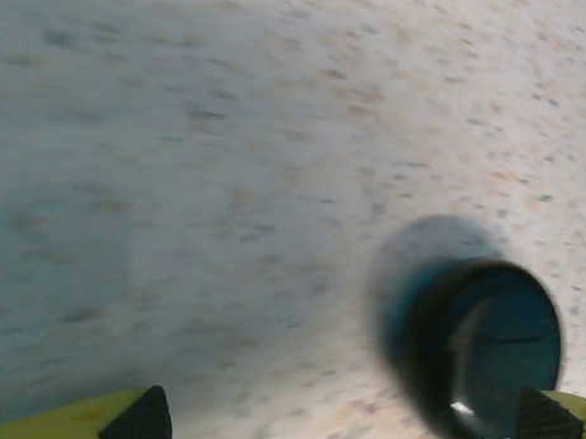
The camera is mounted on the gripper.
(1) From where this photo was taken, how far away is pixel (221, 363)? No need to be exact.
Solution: 0.11 m
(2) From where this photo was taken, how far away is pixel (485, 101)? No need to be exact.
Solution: 0.14 m
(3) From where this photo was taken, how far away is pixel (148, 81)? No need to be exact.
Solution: 0.10 m
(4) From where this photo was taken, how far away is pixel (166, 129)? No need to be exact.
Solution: 0.10 m
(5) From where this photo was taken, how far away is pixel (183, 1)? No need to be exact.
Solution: 0.11 m
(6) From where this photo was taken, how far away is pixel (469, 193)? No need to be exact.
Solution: 0.14 m
